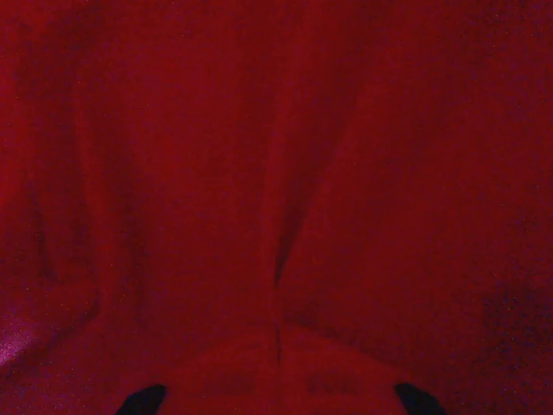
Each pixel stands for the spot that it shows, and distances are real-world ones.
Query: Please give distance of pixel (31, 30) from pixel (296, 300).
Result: Just about 12.8 centimeters.
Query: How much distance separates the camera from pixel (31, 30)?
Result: It's roughly 12.4 centimeters from the lens.
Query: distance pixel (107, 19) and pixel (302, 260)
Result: Roughly 10.1 centimeters in a straight line.
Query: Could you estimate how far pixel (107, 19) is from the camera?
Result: Roughly 11.8 centimeters.
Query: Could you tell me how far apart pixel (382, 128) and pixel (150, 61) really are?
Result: Estimated: 7.6 centimeters.
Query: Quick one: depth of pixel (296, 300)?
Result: Approximately 10.4 centimeters.
